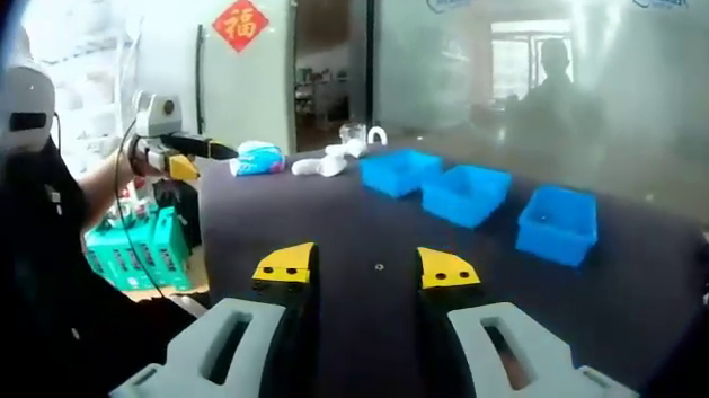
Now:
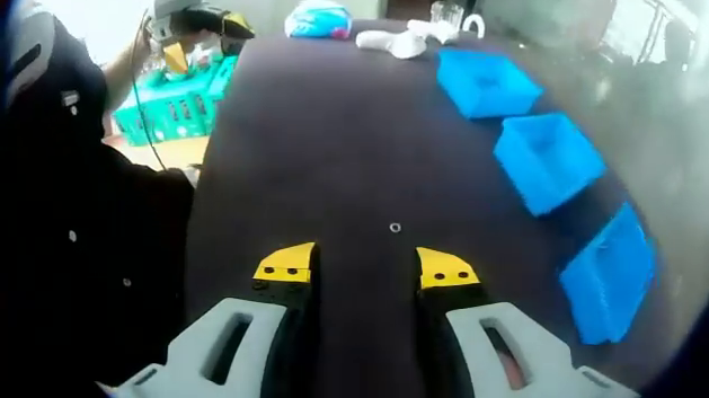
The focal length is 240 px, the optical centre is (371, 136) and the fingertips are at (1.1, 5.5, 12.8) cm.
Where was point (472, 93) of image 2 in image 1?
[393, 177]
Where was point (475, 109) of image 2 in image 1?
[399, 189]
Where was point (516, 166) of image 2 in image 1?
[444, 207]
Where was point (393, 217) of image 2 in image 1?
[375, 261]
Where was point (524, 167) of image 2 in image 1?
[448, 203]
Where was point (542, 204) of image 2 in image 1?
[475, 219]
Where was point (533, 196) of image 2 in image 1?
[466, 218]
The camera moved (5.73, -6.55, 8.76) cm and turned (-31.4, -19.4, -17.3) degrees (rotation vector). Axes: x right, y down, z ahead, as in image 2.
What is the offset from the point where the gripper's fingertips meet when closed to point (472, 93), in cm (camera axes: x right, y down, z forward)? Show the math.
In image 1: (393, 177)
Lens distortion: too large to triangulate
Depth ≈ 30.9 cm
Right of the camera ≈ 14.1 cm
Down from the camera ≈ -6.1 cm
From the fingertips = (right, down, depth) - fingertips = (14.1, -6.1, 30.9) - (1.1, 5.5, 12.8) = (13.0, -11.6, 18.1) cm
Would the fingertips close on that exact spot? no
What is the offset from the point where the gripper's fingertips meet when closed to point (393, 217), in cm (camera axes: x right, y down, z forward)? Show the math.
In image 1: (375, 261)
Lens distortion: too large to triangulate
Depth ≈ 21.2 cm
Right of the camera ≈ 2.0 cm
Down from the camera ≈ 7.5 cm
From the fingertips = (right, down, depth) - fingertips = (2.0, 7.5, 21.2) - (1.1, 5.5, 12.8) = (0.9, 2.0, 8.4) cm
Would the fingertips close on that exact spot? no
